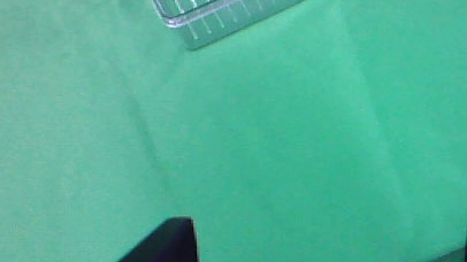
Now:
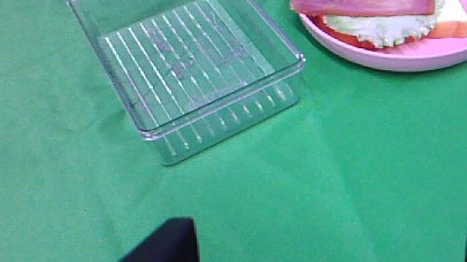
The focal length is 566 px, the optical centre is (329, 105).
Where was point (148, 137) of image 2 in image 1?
[172, 24]
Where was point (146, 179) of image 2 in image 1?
[169, 61]
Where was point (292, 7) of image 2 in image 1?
out of view
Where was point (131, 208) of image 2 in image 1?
[155, 90]
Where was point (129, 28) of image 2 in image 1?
out of view
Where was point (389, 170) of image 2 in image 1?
[411, 70]
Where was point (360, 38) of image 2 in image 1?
out of view
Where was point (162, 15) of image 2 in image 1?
out of view
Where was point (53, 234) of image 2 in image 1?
[81, 110]
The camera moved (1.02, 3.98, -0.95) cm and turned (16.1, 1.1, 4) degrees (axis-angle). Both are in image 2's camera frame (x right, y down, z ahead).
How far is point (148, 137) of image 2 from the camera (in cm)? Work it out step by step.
In image 1: (172, 24)
Lens distortion: small
Corrected for the turn = (172, 24) rotated by (-16.1, -1.1, -4) degrees = (160, 196)
Disparity in y = 196 − 137 = 59 px
Pixels from centre = 196 − 105 = 91 px
Depth = (focal length × move down − pixels from centre × move ahead) ÷ disparity = (566 × 3.98 − 91 × (-0.95)) ÷ 59 = (2252.68 − (-86.45)) ÷ 59 = 2339.13 ÷ 59 = 39.6 cm
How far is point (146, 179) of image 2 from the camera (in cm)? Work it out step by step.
In image 1: (169, 61)
Lens distortion: small
Corrected for the turn = (169, 61) rotated by (-16.1, -1.1, -4) degrees = (157, 234)
Disparity in y = 234 − 179 = 55 px
Pixels from centre = 234 − 105 = 129 px
Depth = (focal length × move down − pixels from centre × move ahead) ÷ disparity = (566 × 3.98 − 129 × (-0.95)) ÷ 55 = (2252.68 − (-122.55)) ÷ 55 = 2375.23 ÷ 55 = 43.2 cm
